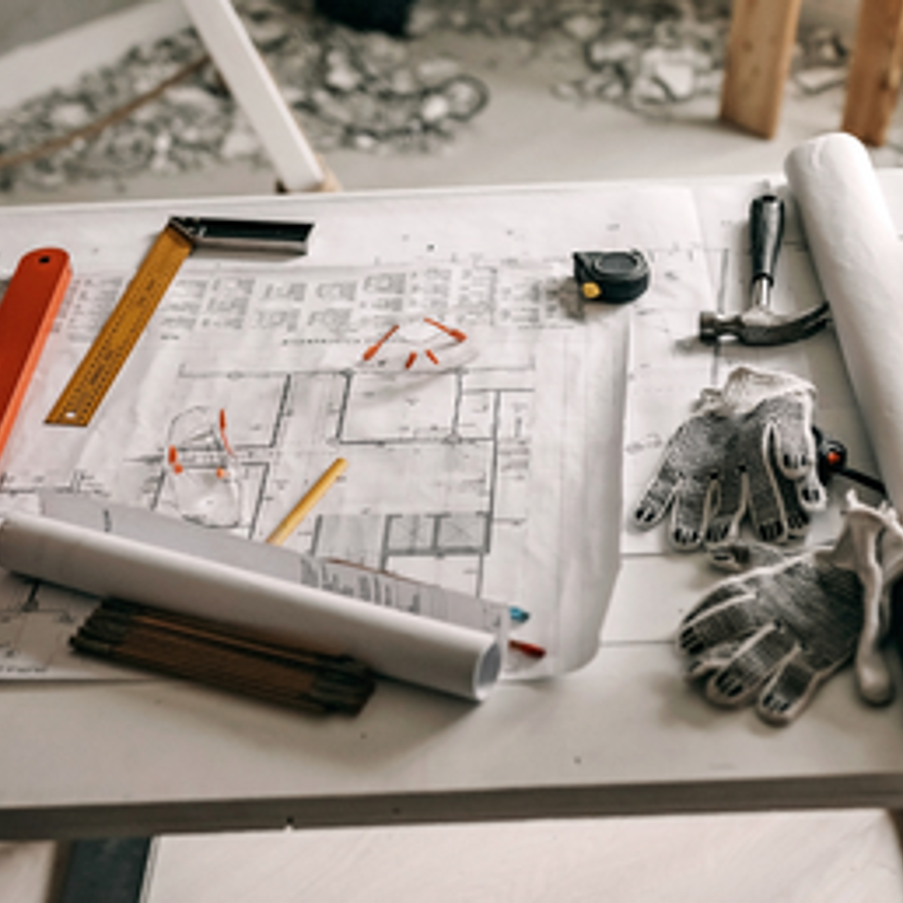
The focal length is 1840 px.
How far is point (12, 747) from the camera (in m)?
1.737
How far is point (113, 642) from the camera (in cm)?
181.0
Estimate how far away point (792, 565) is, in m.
1.811
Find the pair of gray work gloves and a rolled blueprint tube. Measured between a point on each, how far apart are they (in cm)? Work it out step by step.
Pair of gray work gloves: pixel (775, 586), depth ~ 180.0 cm
Rolled blueprint tube: pixel (253, 603), depth ~ 179.6 cm
Gap across the image ~ 50.9 cm
Depth gap = 180.0 - 179.6 = 0.4 cm
Straight-line distance = sqrt(gap across the image**2 + depth gap**2) = sqrt(50.9**2 + 0.4**2) = 50.9 cm
